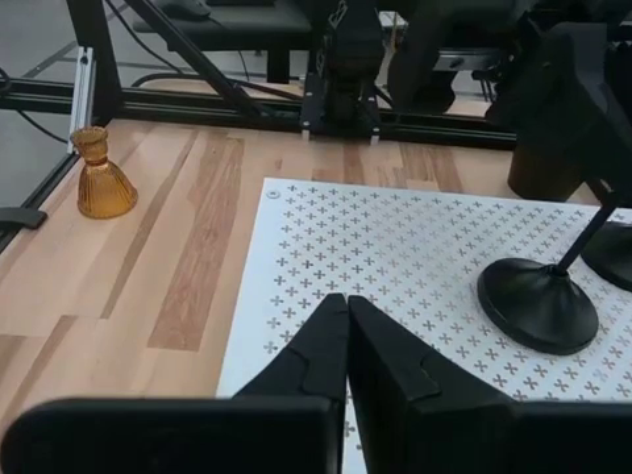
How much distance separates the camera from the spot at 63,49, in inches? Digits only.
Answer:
121.4
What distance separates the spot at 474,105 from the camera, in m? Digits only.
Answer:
0.785
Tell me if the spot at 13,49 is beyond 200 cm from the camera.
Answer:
yes
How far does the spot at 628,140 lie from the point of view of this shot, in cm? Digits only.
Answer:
17.8
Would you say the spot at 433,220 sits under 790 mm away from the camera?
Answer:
yes
